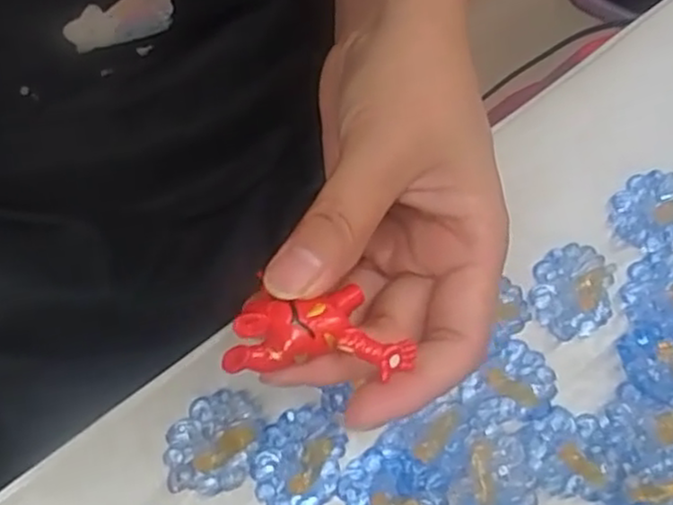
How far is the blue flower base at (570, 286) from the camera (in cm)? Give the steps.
Endpoints: (570, 243), (570, 340)
Real span: about 3.8 cm
Span in pixels = 340 - 243 = 97 px
Focal length: about 700 px
Distance from the camera = focal length * real span / span in pixels = 700 * 3.8 / 97 = 27.4 cm
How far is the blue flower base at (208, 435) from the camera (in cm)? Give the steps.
Endpoints: (215, 391), (215, 494)
Real span: about 3.6 cm
Span in pixels = 494 - 391 = 103 px
Distance from the camera = focal length * real span / span in pixels = 700 * 3.6 / 103 = 24.5 cm
